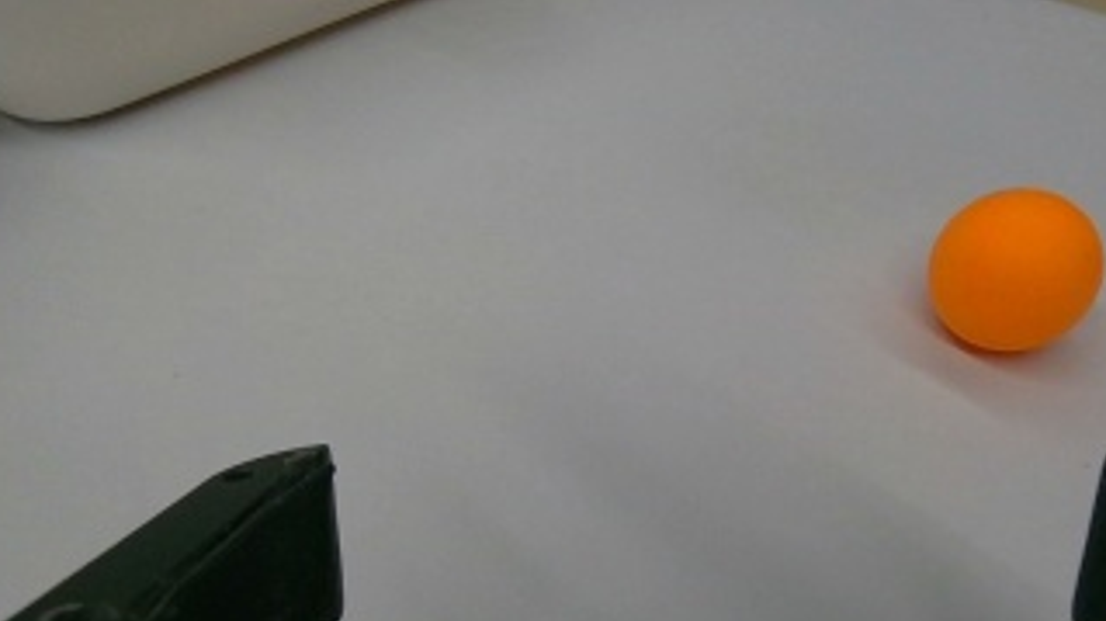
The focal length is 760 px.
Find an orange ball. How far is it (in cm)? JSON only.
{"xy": [1017, 265], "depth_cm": 17.7}
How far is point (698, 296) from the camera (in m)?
0.21
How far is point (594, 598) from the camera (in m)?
0.16
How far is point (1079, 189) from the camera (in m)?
0.24
